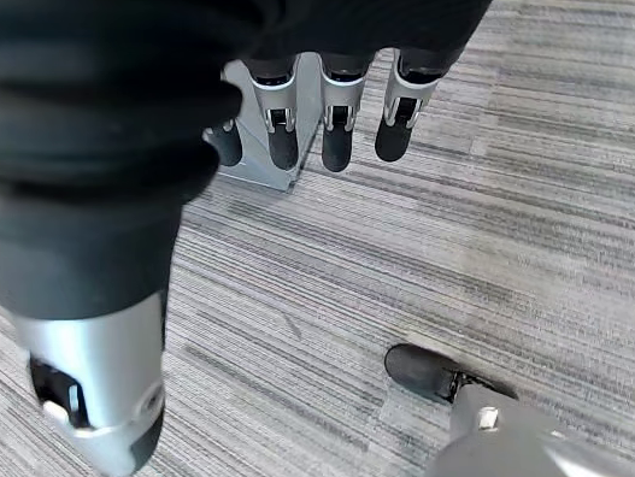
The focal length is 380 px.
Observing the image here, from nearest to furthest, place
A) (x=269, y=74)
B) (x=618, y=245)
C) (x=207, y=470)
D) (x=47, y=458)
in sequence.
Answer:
(x=269, y=74), (x=618, y=245), (x=207, y=470), (x=47, y=458)

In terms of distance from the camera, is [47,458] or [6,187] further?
[47,458]

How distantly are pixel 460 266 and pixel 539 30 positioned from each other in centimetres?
39.9

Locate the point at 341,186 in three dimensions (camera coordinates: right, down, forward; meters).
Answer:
(0.042, -0.092, 0.670)

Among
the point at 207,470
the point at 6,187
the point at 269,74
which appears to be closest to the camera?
the point at 6,187

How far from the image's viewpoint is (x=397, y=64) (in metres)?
0.12

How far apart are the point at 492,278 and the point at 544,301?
0.237ft

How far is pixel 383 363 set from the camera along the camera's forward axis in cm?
59.0

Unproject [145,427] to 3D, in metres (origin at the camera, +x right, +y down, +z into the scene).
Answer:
(-0.037, 0.041, 0.080)

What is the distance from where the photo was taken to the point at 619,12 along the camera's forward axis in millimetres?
597

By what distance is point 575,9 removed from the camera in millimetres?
620

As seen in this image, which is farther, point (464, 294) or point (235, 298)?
point (235, 298)

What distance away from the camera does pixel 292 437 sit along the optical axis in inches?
24.16

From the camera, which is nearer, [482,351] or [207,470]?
[482,351]

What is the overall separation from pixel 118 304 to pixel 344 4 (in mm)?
66

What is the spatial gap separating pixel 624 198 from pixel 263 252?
55.7cm

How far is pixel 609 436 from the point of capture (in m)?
0.49

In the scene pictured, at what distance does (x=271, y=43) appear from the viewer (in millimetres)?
80

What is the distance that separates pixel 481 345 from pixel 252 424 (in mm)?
394

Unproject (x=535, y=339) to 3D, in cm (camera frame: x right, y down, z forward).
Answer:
(30.5, 14.1, 54.1)

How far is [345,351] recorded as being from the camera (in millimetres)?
611

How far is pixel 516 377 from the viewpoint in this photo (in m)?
0.54

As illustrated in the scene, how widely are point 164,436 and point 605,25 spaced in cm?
100.4
